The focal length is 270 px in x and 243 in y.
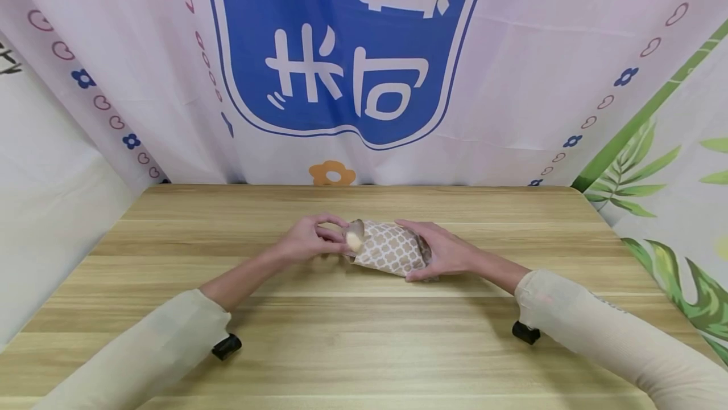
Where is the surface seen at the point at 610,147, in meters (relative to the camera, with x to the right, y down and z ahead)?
(0.542, -0.148, 0.625)

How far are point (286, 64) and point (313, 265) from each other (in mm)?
362

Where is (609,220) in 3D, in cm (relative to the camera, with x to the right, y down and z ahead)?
(50.3, 3.6, 58.1)

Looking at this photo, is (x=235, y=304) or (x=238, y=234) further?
(x=238, y=234)

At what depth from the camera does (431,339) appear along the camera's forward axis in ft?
1.30

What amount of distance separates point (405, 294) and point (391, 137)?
32.1cm

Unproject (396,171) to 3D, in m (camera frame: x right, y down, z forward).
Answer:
(0.054, -0.087, 0.630)

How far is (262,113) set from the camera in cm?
48.5

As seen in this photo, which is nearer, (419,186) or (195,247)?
(195,247)

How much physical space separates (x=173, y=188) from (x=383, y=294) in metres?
0.54

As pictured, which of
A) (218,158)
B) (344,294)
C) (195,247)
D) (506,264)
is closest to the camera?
(506,264)

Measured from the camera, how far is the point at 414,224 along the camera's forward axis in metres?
0.48

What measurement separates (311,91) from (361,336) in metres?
0.43

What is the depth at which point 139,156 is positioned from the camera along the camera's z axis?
59.5 centimetres

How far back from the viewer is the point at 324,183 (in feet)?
2.10

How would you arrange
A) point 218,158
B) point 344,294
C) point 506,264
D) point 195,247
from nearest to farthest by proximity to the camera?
1. point 506,264
2. point 344,294
3. point 195,247
4. point 218,158

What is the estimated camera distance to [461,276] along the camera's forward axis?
46.9 cm

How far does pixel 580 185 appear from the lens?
2.296 feet

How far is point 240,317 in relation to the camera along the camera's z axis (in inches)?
16.21

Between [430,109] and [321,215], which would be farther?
[430,109]

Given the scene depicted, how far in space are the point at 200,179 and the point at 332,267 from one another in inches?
15.25

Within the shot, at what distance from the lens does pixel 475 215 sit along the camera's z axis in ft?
1.93

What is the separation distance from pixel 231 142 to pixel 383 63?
353mm
